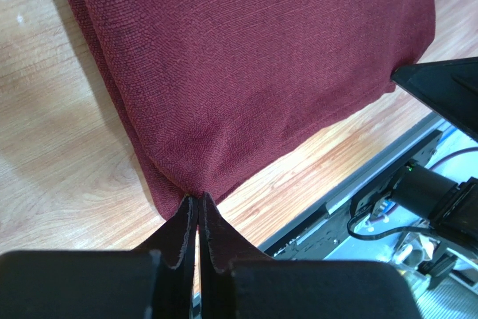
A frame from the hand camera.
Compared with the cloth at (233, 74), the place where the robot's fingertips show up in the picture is lower.
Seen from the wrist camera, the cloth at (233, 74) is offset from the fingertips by 1.8 cm to the right.
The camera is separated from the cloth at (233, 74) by 14.9 cm.
